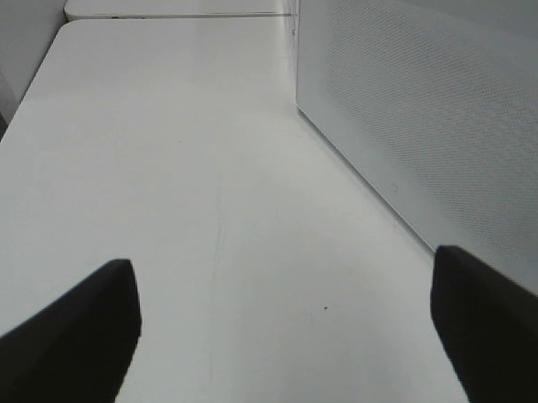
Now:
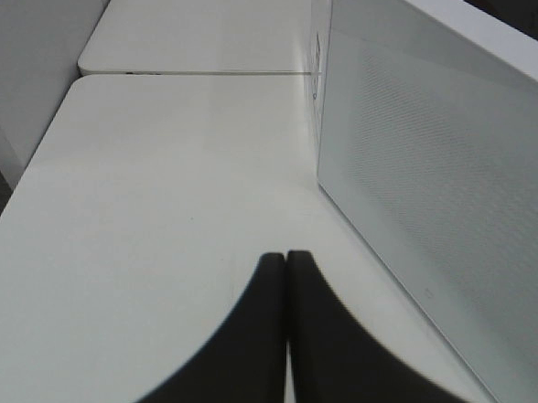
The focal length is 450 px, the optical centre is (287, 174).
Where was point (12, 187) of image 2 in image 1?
[8, 121]
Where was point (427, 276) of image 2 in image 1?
[393, 174]
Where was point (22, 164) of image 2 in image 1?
[16, 98]
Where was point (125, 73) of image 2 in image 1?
[111, 18]
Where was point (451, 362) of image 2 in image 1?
[415, 249]
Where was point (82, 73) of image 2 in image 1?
[69, 19]
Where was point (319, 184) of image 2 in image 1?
[298, 108]
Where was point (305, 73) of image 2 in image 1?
[285, 15]
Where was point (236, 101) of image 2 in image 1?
[219, 41]
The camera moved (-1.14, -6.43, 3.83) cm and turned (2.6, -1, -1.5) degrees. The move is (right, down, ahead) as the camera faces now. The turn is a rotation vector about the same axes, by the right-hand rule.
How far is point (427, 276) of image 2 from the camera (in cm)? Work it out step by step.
In image 1: (393, 174)
Lens distortion: small
Without the rotation = (393, 174) rotated by (-2.6, 1, 1.5) degrees = (401, 197)
Shift in y = 197 - 276 = -79 px
Pixels from centre = 197 - 174 = 23 px
Depth = (focal length * move down - pixels from centre * move ahead) / shift = (450 * (-6.43) - 23 * 3.83) / (-79) = (-2893.5 - 88.09) / (-79) = -2981.59 / (-79) = 37.7 cm
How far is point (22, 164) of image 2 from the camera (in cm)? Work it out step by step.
In image 1: (16, 98)
Lens distortion: small
Without the rotation = (16, 98) rotated by (-2.6, 1, 1.5) degrees = (30, 113)
Shift in y = 113 - 164 = -51 px
Pixels from centre = 113 - 174 = -61 px
Depth = (focal length * move down - pixels from centre * move ahead) / shift = (450 * (-6.43) - (-61) * 3.83) / (-51) = (-2893.5 - (-233.63)) / (-51) = -2659.87 / (-51) = 52.2 cm
